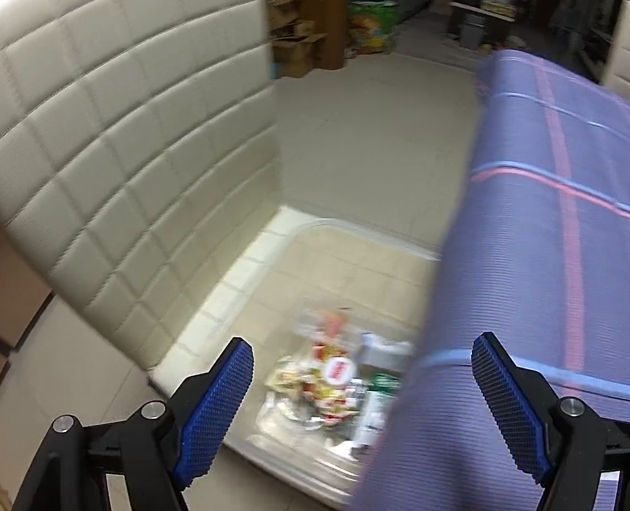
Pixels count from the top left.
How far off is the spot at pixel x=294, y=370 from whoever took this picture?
Around 16.4 in.
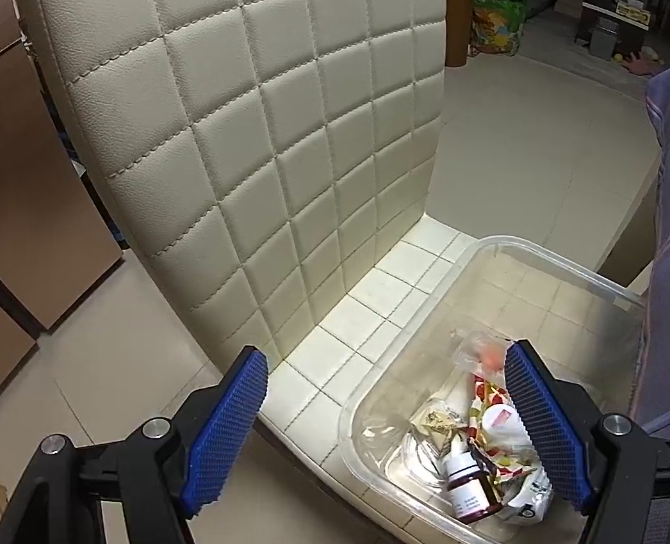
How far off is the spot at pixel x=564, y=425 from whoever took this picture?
Around 2.8 in.
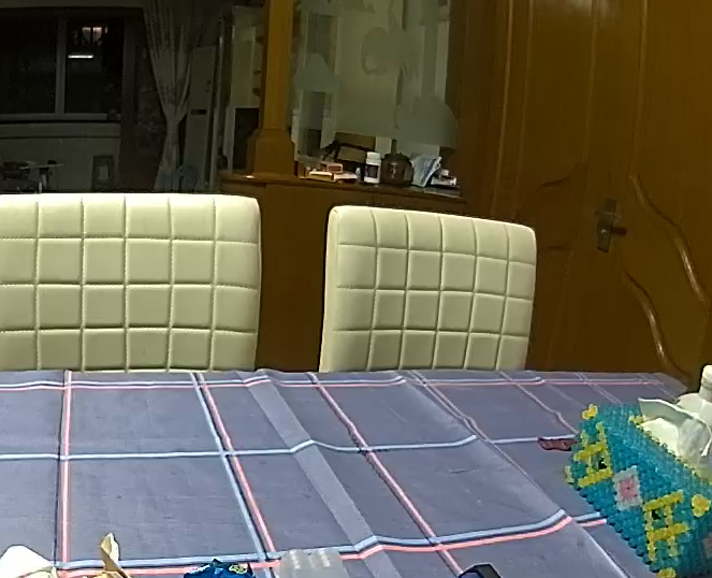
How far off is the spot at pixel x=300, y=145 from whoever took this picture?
Around 106.3 in.
